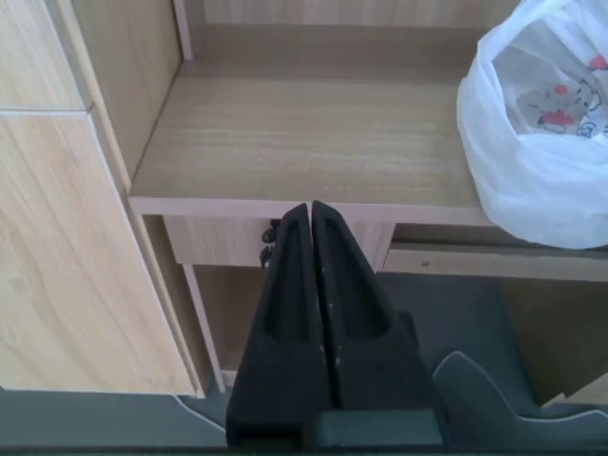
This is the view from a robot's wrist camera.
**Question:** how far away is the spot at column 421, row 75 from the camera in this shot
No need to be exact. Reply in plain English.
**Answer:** Looking through the camera, the spot at column 421, row 75 is about 68 cm away.

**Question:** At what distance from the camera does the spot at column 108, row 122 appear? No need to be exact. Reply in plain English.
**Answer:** Looking through the camera, the spot at column 108, row 122 is about 41 cm away.

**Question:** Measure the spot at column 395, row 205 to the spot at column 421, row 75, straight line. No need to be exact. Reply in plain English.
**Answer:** The spot at column 395, row 205 and the spot at column 421, row 75 sit about 30 cm from each other.

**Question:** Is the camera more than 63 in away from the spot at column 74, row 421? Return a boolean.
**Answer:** False

